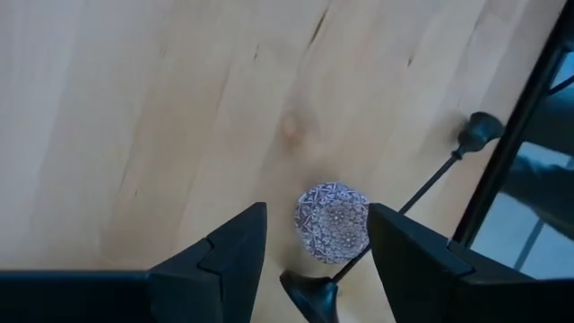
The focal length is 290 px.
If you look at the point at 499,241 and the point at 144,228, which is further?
the point at 499,241

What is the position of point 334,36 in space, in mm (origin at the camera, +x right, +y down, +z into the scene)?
(35, -99, 224)

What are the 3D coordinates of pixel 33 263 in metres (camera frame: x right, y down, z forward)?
(-0.179, 0.069, 0.201)

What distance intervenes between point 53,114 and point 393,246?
213mm

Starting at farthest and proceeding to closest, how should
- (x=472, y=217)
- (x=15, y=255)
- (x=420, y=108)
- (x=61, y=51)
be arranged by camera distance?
(x=472, y=217), (x=420, y=108), (x=15, y=255), (x=61, y=51)

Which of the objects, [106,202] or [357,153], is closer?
[106,202]

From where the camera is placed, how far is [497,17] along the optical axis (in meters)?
0.264

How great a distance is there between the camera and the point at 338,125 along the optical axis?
0.243 meters

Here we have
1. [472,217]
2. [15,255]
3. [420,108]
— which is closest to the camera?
[15,255]

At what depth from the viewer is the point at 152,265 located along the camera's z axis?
226 millimetres

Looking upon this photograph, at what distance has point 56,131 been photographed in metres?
0.186

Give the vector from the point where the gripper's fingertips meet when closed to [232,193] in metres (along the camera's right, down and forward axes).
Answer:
(-0.055, 0.004, 0.121)

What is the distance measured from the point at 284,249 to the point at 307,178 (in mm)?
67

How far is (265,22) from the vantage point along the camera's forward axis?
20.7cm

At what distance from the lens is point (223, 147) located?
22.0 centimetres

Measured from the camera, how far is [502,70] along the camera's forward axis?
28.2cm

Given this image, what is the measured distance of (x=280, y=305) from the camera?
0.272 m

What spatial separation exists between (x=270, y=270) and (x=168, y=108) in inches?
6.32

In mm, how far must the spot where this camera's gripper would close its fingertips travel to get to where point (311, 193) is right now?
122

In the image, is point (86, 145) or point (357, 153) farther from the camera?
point (357, 153)

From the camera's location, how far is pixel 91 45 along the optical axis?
0.590 ft

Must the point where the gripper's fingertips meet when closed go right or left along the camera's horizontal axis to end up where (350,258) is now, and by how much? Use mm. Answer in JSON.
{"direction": "right", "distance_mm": 38}

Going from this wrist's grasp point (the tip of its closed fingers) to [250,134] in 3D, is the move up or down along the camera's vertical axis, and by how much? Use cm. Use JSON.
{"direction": "up", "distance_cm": 4.2}

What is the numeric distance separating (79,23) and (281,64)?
5.09 inches

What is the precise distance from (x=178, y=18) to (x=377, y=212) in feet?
0.585

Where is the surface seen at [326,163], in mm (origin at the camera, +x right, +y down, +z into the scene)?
(32, -1, 249)

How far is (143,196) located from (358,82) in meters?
0.189
